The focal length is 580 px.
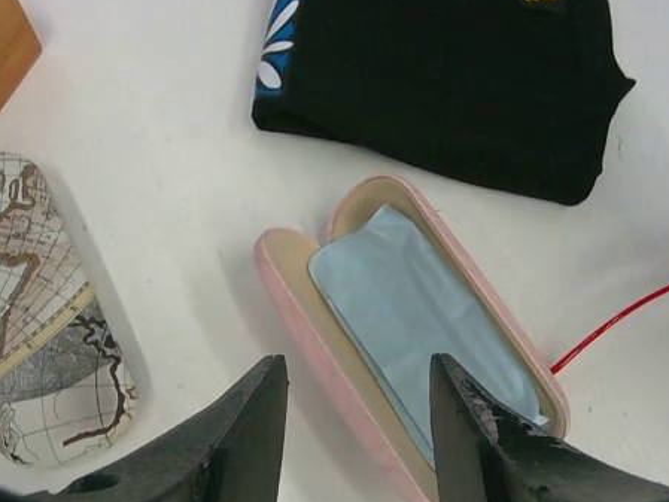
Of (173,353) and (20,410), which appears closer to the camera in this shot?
(20,410)

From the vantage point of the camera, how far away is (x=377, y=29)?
0.350m

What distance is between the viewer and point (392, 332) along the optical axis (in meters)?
0.293

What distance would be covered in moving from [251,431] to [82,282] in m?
0.202

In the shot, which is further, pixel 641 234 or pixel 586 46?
pixel 586 46

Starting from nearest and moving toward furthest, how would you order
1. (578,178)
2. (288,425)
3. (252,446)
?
(252,446), (288,425), (578,178)

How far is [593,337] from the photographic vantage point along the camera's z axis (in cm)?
30.8

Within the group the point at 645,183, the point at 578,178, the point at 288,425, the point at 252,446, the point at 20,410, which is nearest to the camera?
the point at 252,446

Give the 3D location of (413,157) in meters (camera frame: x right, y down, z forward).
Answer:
(0.045, -0.053, 0.331)

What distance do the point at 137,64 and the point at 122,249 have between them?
0.117 meters

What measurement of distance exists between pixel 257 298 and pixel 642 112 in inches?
10.96

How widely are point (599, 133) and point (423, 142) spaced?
0.352 ft

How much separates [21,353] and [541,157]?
284 mm

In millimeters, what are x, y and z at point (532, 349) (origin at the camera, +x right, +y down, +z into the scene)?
(91, 45, 259)

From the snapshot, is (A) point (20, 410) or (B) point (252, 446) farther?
(A) point (20, 410)

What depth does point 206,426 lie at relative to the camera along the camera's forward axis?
0.315ft

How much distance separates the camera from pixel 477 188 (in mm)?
343

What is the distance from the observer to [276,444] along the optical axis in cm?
12.3

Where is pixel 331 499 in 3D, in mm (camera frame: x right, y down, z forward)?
(-1, 119, 270)

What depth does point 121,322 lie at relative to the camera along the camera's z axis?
11.61 inches

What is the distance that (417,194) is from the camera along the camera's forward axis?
0.282 meters

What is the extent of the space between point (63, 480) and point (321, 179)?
20.0 cm

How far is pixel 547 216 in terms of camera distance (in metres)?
0.340
